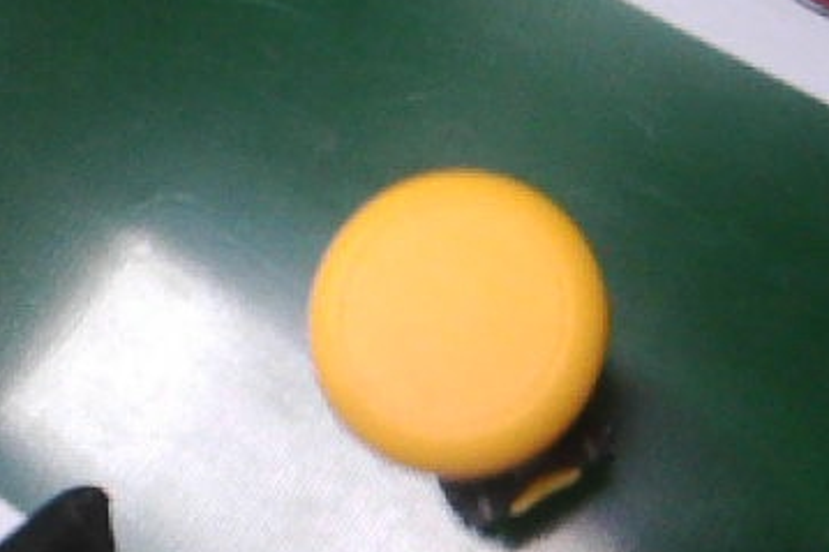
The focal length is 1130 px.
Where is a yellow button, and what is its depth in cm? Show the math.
Location: (460, 294)
Endpoints: (353, 429), (567, 215)
Apparent size = sqrt((567 - 353)^2 + (429 - 215)^2) = 303 px
Real size: about 3.9 cm
Distance = focal length * real size / apparent size = 1130 * 3.9 / 303 = 14.5 cm
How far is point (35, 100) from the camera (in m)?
0.236
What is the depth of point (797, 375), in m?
0.206
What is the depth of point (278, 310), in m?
0.218
